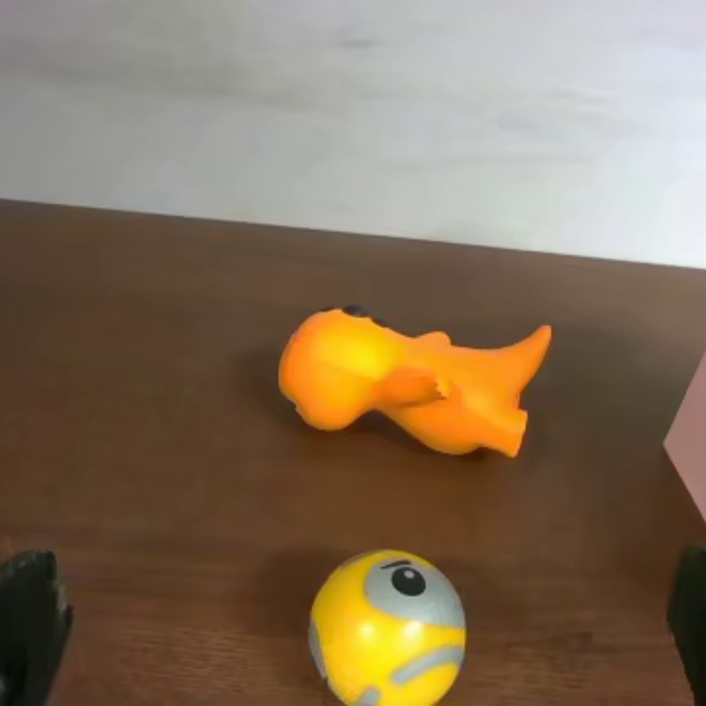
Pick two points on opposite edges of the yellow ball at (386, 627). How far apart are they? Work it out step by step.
Actual size: about 5.6 cm
Opposite edges: (310, 627), (465, 627)
Apparent size = 465 - 310 = 155 px
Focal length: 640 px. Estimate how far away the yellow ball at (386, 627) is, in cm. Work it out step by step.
Depth = focal length * actual size / apparent size = 640 * 5.6 / 155 = 23.1 cm
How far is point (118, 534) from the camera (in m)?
0.29
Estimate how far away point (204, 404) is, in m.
0.38
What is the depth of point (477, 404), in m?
0.33
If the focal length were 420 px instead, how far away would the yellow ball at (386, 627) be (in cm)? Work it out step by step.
Depth = focal length * actual size / apparent size = 420 * 5.6 / 155 = 15.2 cm
